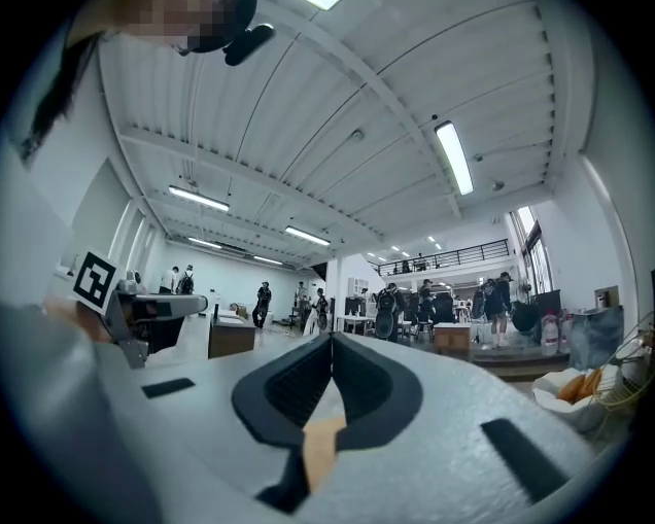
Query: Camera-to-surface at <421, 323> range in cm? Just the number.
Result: 337
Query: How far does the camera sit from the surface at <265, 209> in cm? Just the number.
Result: 311
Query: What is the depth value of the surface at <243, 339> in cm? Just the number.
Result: 148
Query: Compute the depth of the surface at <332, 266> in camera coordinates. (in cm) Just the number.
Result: 553
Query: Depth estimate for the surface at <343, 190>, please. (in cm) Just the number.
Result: 242
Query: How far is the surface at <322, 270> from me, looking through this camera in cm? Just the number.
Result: 590
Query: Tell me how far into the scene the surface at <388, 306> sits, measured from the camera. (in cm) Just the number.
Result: 266
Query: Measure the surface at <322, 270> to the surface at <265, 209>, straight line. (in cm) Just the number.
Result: 335
